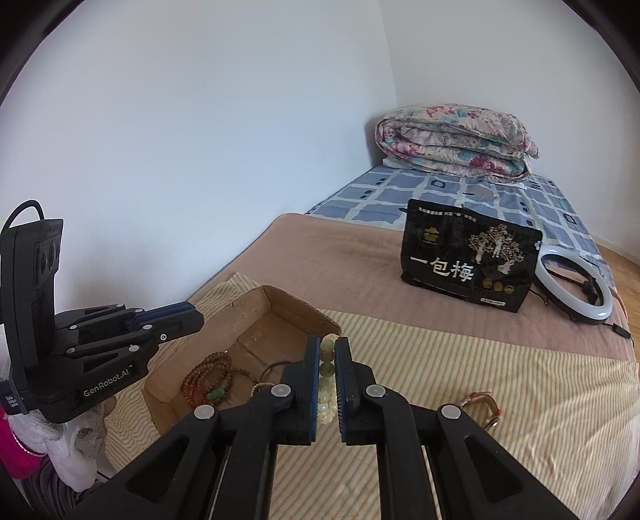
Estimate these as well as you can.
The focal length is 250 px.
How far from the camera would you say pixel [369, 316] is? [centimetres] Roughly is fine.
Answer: Around 39 cm.
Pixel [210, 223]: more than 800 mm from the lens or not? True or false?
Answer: False.
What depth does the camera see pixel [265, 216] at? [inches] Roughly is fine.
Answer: Around 26 in.
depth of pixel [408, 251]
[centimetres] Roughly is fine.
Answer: Around 40 cm.
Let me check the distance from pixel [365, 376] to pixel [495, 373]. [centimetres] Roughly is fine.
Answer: Around 29 cm.
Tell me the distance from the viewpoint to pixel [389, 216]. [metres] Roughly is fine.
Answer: Around 0.65 m.
